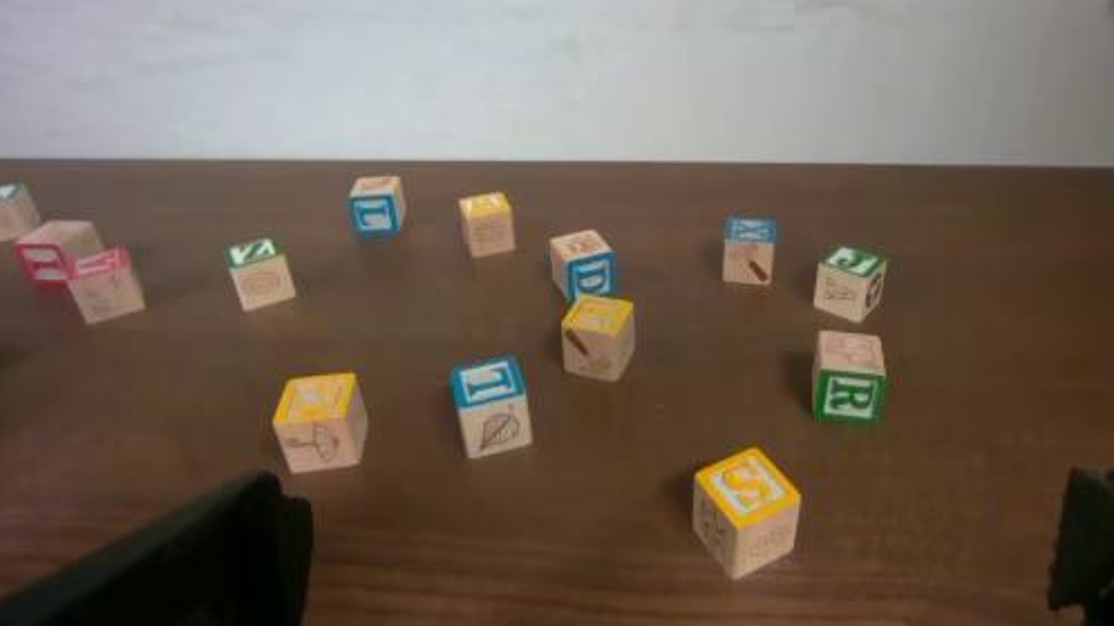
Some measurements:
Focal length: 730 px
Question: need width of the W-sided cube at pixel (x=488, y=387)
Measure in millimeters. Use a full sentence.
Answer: The W-sided cube at pixel (x=488, y=387) is approximately 28 mm in width.

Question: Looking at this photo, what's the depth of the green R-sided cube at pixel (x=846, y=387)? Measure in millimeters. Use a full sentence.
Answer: The depth of the green R-sided cube at pixel (x=846, y=387) is 337 mm.

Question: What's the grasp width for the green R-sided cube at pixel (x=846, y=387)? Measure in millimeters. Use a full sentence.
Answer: In reality, the green R-sided cube at pixel (x=846, y=387) is 31 mm wide.

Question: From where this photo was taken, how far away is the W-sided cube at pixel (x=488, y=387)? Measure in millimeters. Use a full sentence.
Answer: Seen from the camera, the W-sided cube at pixel (x=488, y=387) lies at a depth of 321 mm.

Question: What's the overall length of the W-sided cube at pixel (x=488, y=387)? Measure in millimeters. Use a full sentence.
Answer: Physically, the W-sided cube at pixel (x=488, y=387) is about 41 mm in length.

